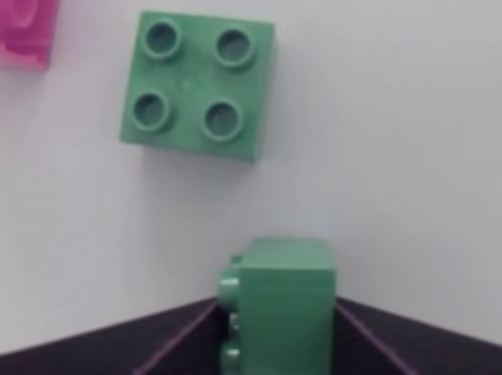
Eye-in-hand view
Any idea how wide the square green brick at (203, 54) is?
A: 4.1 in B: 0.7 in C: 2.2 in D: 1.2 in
D
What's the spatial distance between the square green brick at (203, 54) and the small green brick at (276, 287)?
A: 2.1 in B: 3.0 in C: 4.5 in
A
